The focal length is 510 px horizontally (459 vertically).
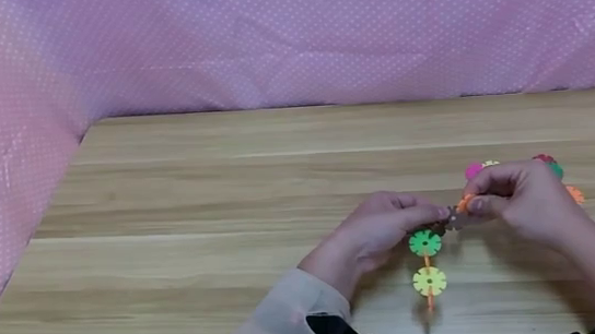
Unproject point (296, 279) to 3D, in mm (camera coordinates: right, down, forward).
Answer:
(-1, 119, 492)

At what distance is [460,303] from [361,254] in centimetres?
14.0

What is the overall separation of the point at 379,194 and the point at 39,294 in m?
0.44

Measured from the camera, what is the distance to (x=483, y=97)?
29.70 inches

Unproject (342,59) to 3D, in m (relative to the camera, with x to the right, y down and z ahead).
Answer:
(0.065, -0.171, 0.715)

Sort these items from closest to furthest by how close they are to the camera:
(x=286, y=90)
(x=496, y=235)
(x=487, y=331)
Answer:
(x=487, y=331), (x=496, y=235), (x=286, y=90)

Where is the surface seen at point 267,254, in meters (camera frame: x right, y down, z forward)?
(-0.035, 0.117, 0.624)

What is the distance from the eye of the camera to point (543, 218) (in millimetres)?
466

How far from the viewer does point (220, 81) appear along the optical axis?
0.78m

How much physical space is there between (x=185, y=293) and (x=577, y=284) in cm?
44.3

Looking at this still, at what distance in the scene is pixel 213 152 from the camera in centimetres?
75.3

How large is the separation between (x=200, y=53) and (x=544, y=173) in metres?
0.50

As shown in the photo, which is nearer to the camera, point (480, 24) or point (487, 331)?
point (487, 331)

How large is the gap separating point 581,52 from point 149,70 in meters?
0.62

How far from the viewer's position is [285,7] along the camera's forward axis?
669mm

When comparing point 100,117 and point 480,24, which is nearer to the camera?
point 480,24

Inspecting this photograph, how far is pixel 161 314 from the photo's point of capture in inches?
23.76

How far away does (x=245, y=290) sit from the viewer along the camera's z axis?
60.3cm

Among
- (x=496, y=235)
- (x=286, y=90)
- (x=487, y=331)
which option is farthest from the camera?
(x=286, y=90)

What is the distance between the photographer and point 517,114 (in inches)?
28.03

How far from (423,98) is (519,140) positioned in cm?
16.0

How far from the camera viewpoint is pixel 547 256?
22.11 inches

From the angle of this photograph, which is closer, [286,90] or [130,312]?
[130,312]
